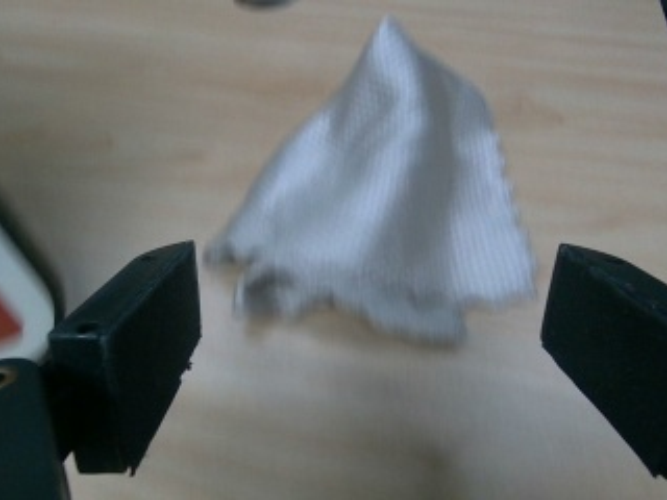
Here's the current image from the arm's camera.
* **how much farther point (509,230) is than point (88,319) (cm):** 11
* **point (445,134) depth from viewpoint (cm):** 19
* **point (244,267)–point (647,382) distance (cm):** 13
